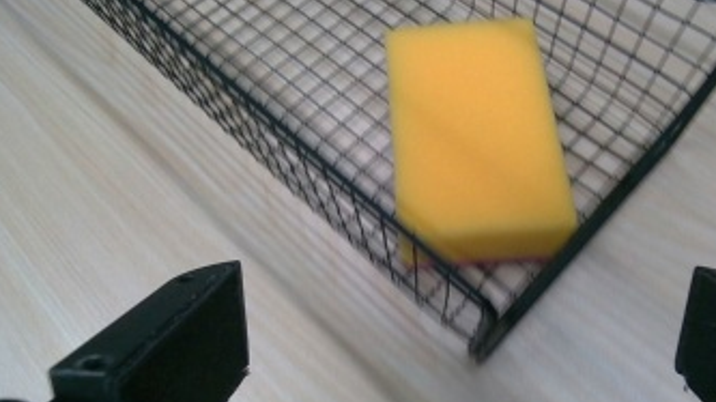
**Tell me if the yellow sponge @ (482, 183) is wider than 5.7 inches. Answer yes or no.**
No.

